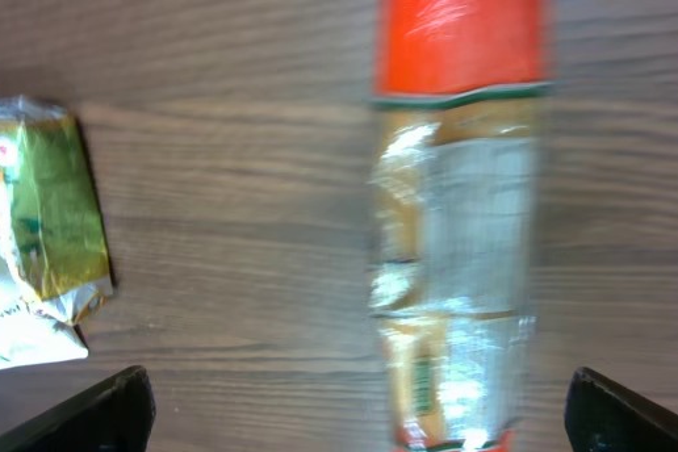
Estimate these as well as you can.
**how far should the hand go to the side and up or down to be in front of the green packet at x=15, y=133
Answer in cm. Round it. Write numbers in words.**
Nineteen centimetres to the left, three centimetres up

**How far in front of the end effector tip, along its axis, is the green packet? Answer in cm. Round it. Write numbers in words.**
Sixteen centimetres

